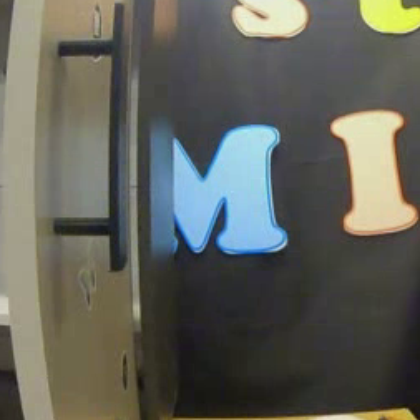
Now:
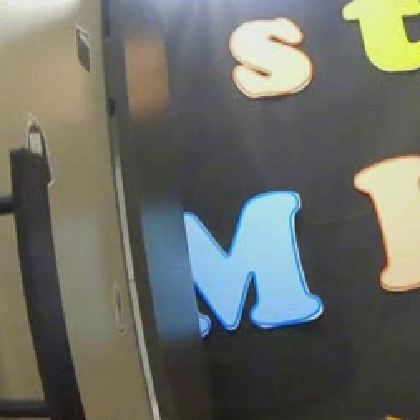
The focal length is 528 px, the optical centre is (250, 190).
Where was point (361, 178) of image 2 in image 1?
[338, 125]
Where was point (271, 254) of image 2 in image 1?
[244, 184]
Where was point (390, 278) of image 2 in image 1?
[353, 221]
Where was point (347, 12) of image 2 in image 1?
out of view
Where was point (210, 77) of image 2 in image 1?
[209, 11]
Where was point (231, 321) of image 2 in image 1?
[198, 243]
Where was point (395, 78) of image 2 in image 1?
[384, 39]
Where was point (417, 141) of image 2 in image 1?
[396, 99]
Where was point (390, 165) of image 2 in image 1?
[367, 116]
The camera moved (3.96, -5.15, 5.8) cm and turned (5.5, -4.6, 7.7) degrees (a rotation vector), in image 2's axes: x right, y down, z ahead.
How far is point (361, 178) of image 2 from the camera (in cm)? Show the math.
In image 1: (338, 125)
Lens distortion: too large to triangulate
Depth ≈ 106.8 cm
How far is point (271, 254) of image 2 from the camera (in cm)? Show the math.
In image 1: (244, 184)
Lens distortion: too large to triangulate
Depth ≈ 103.5 cm
